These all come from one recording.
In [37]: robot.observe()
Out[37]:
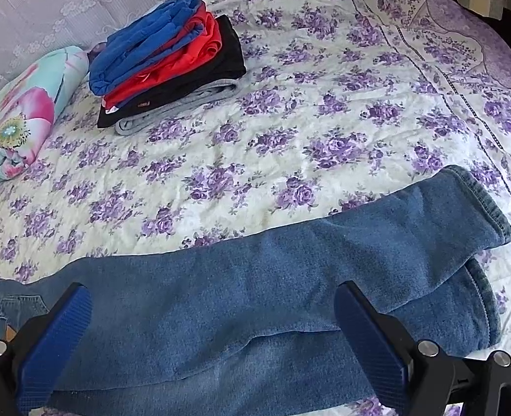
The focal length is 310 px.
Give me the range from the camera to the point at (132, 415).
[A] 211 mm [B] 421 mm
A
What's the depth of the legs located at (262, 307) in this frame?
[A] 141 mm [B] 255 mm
B
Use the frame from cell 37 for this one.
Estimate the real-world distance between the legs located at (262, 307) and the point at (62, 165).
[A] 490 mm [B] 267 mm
A
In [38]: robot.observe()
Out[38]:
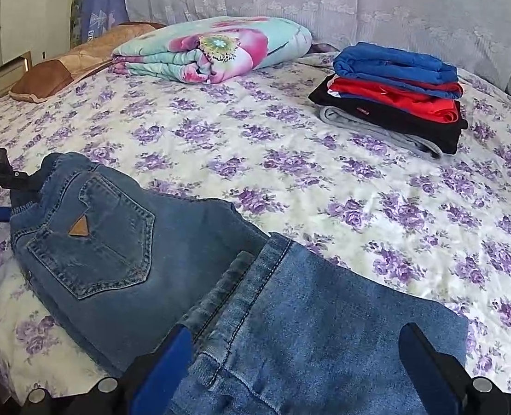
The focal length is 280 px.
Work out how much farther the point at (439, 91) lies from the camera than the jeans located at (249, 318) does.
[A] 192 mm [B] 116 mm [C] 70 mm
A
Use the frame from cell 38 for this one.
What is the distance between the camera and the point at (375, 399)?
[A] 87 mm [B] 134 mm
B
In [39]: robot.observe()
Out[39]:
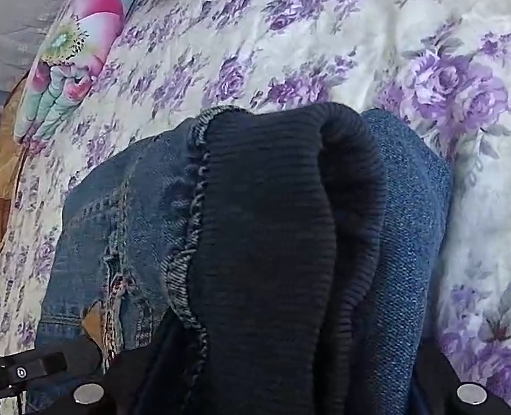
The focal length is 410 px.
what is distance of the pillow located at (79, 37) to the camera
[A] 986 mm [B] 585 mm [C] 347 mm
B
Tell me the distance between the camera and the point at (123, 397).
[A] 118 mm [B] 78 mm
B
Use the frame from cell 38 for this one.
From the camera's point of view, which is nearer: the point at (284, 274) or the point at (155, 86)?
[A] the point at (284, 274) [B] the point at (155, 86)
A
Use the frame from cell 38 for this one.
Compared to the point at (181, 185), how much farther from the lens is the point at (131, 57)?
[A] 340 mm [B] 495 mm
A
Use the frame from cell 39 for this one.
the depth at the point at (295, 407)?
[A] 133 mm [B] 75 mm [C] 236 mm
B
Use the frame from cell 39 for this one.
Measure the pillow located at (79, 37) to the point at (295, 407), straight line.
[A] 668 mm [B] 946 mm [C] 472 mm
A
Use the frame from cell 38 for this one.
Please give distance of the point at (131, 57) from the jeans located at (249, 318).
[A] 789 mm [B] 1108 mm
A
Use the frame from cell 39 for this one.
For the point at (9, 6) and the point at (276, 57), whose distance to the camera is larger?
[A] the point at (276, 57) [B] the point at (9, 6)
B
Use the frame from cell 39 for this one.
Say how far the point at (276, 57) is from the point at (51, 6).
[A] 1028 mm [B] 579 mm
A
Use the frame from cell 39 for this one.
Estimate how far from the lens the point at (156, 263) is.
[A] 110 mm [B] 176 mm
A
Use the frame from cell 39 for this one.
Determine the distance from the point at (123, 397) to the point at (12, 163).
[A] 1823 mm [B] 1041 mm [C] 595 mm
B
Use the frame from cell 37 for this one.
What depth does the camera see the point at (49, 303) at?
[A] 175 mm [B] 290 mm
B
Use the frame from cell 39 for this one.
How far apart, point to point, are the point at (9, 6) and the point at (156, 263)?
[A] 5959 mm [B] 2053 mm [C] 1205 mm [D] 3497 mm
C
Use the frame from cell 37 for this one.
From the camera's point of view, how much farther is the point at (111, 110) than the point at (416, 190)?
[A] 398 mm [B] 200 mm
B
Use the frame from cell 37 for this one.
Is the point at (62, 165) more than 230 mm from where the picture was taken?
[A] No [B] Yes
B
